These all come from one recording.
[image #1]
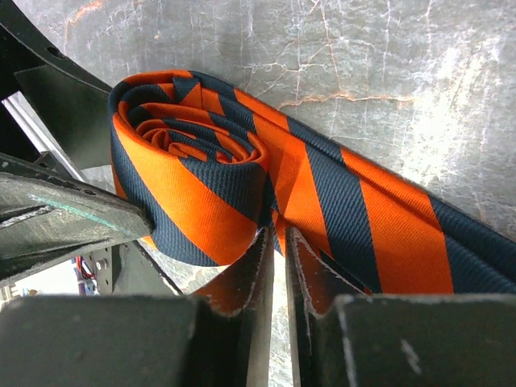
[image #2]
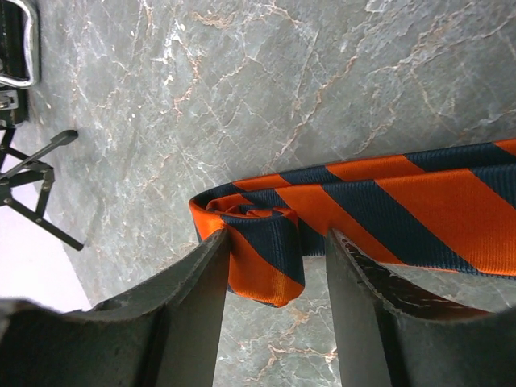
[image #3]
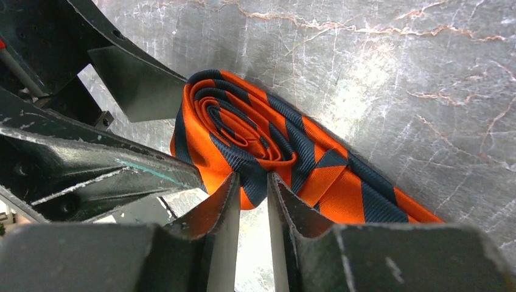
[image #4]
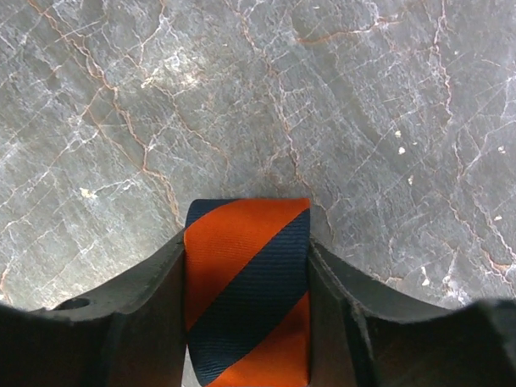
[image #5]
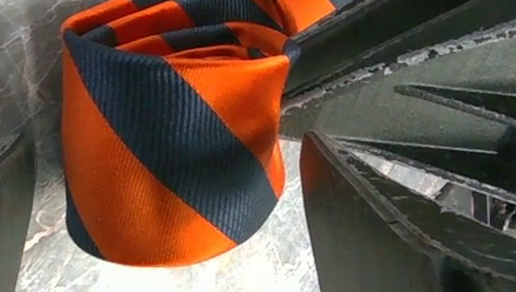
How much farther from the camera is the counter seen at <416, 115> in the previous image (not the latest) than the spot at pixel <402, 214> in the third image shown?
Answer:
35 mm
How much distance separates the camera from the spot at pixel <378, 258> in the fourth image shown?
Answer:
around 162 mm
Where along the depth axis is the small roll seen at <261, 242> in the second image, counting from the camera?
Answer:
around 142 mm
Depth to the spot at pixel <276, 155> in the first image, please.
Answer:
around 140 mm
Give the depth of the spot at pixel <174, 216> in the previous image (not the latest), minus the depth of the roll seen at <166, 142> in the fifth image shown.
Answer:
27 mm
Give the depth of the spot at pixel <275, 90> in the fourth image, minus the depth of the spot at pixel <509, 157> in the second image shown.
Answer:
56 mm
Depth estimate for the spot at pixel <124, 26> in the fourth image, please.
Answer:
around 139 mm
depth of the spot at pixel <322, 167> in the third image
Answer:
around 137 mm
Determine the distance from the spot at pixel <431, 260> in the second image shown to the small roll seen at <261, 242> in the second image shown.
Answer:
around 64 mm
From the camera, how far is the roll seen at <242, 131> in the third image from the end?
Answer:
around 148 mm
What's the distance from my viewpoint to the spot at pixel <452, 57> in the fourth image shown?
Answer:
around 152 mm
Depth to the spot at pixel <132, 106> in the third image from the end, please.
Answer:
around 195 mm
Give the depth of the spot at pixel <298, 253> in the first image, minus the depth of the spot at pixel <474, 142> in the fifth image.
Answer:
-69 mm
